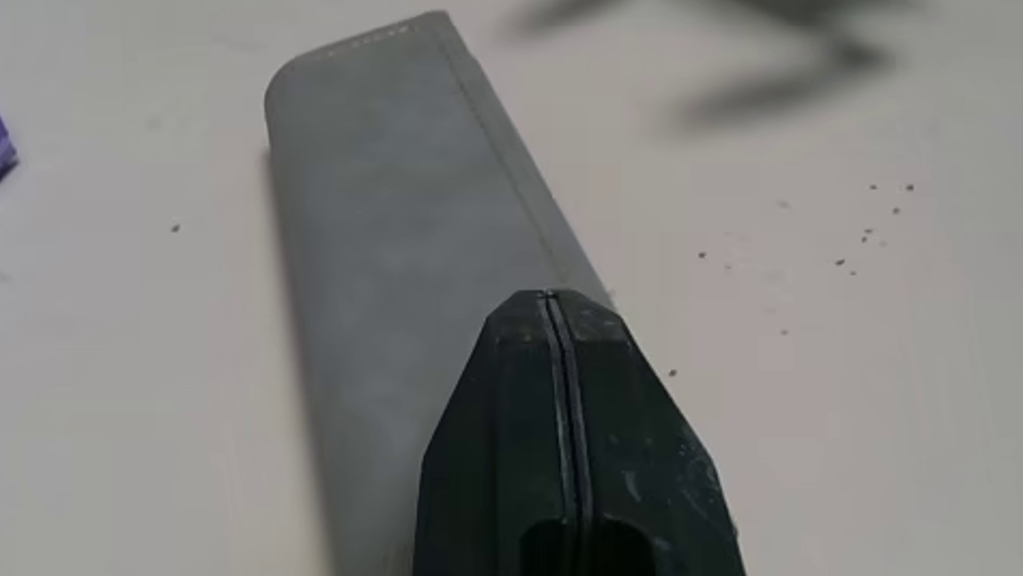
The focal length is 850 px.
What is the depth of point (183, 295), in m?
0.20
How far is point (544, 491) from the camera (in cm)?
8.0
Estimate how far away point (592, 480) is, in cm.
8.1
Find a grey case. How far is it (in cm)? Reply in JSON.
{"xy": [420, 213], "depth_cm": 16.7}
